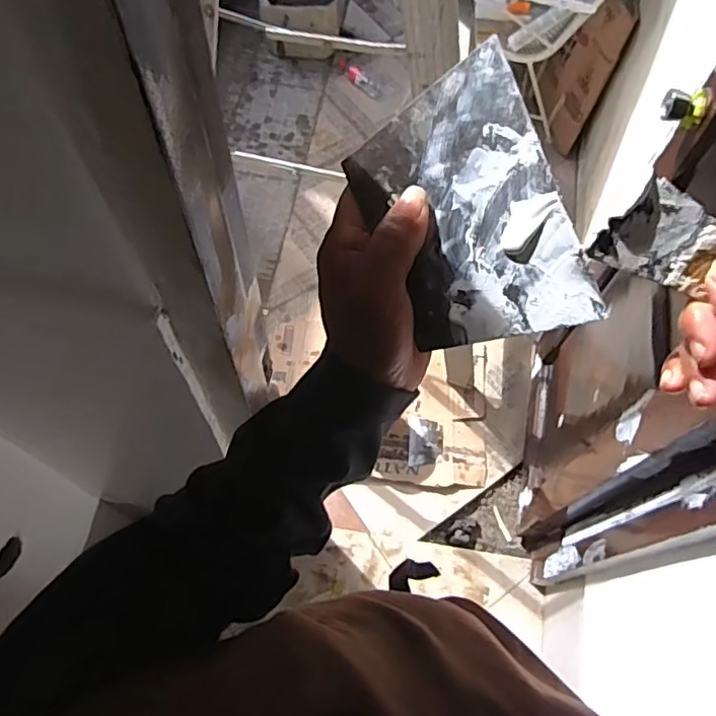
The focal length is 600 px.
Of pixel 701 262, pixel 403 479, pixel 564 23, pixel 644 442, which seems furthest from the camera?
pixel 564 23

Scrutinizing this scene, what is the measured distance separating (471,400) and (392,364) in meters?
1.632

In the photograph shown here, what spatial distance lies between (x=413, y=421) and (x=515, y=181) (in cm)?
159.7

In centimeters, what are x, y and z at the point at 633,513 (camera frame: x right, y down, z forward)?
(50.5, 28.5, 109.9)

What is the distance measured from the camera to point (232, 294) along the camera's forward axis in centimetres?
50.2

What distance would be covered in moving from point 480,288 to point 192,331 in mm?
281

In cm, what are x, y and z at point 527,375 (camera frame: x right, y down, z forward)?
(54.9, 5.7, 193.4)

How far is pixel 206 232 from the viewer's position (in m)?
0.404

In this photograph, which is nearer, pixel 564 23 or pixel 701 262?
pixel 701 262

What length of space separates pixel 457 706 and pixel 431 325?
196 mm

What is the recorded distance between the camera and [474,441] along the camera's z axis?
1.853 m

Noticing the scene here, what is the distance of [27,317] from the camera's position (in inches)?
23.06

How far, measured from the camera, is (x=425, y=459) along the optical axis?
1832 millimetres

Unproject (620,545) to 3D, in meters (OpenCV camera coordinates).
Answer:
(0.509, 0.363, 1.164)

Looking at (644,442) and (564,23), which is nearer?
(644,442)

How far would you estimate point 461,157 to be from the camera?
31.0cm

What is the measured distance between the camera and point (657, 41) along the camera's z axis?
5.806 ft

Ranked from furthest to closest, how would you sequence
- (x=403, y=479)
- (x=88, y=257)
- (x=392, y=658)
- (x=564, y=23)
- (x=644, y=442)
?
1. (x=564, y=23)
2. (x=403, y=479)
3. (x=644, y=442)
4. (x=88, y=257)
5. (x=392, y=658)

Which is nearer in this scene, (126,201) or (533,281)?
(533,281)

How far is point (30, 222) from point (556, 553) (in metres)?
1.368

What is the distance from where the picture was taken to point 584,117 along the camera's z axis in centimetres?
226.8

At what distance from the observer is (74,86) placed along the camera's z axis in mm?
286

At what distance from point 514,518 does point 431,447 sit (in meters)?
0.319
